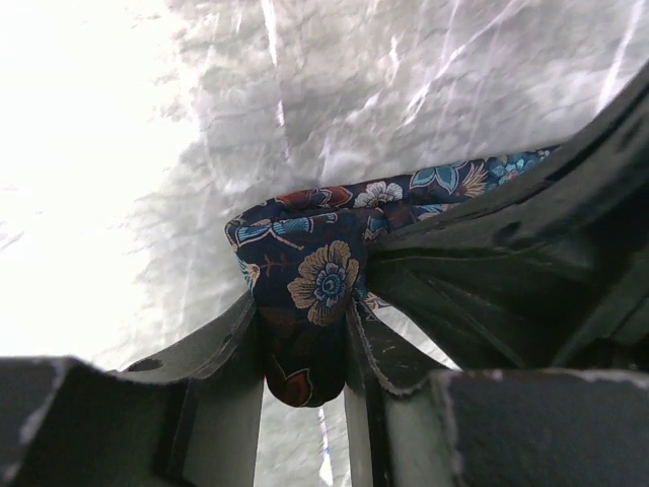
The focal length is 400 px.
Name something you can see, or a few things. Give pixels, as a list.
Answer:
- tie [308,268]

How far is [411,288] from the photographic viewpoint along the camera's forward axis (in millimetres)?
141

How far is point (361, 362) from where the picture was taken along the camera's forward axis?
7.8 cm

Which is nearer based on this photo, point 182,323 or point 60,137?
point 60,137

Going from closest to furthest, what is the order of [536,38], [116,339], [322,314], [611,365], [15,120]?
1. [611,365]
2. [322,314]
3. [15,120]
4. [116,339]
5. [536,38]

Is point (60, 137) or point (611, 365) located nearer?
point (611, 365)

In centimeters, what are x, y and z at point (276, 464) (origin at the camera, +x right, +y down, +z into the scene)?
(-1.1, 5.3, 9.5)

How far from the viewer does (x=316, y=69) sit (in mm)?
164

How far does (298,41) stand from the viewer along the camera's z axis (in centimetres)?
15.9

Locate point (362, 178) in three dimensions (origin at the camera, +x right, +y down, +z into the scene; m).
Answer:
(0.018, -0.031, 0.184)

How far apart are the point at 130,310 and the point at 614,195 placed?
0.170m

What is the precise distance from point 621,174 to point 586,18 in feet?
0.622

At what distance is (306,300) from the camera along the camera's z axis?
0.110 metres

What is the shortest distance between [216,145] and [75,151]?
0.051m

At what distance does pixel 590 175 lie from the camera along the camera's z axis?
0.076 metres

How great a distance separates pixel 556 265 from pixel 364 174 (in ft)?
0.360

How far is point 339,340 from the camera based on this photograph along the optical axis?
0.300 ft

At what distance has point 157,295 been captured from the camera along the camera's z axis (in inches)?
6.68
